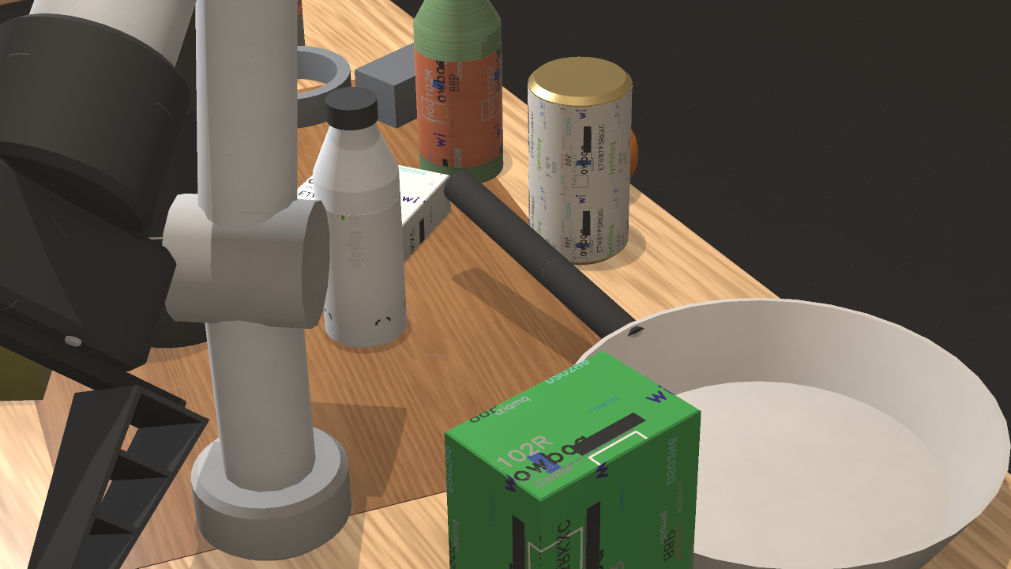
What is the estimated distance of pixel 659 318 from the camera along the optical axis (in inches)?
41.50

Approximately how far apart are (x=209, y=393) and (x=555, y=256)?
221 millimetres

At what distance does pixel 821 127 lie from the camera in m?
2.894

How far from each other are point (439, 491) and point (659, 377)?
0.495 ft

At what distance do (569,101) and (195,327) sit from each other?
0.268 meters

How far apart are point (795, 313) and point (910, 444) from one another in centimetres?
10.4

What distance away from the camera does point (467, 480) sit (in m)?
0.769

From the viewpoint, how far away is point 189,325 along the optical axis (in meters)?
1.107

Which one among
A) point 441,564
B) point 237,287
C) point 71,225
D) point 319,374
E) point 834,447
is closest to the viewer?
point 71,225

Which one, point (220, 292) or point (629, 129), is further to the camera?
point (629, 129)

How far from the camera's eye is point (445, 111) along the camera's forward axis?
1.249 metres

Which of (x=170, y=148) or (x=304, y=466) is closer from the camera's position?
(x=170, y=148)

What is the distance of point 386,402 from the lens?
1.062m

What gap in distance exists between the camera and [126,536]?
0.564m

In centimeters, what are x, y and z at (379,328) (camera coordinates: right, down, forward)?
(-7.7, 2.7, 110.6)

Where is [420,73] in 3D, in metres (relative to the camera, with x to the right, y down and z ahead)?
(-0.058, -0.145, 1.248)

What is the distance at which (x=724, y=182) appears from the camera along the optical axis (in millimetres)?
2747
